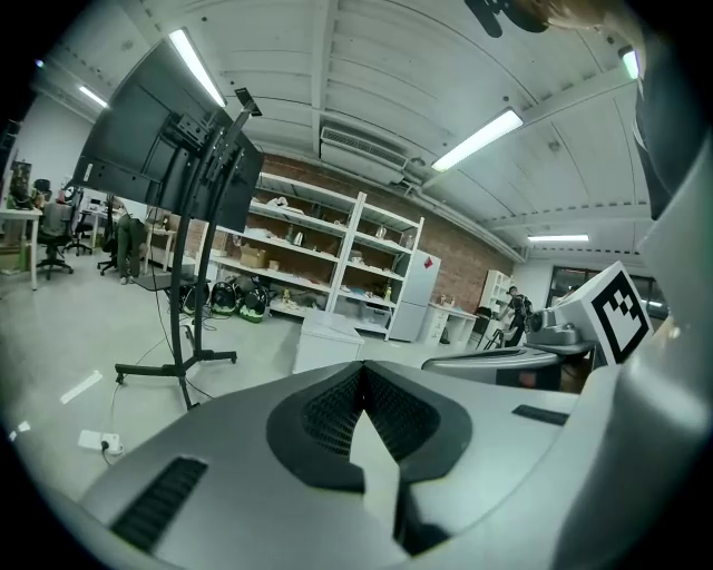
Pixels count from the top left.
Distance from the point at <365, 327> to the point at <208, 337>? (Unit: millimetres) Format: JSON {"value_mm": 1970}
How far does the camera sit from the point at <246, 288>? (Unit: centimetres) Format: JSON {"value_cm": 202.9}
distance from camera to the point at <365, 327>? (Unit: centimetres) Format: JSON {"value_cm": 248.4}
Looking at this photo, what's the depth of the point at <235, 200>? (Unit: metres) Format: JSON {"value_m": 1.011}
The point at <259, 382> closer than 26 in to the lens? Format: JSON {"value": false}
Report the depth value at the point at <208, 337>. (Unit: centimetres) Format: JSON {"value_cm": 122.2}
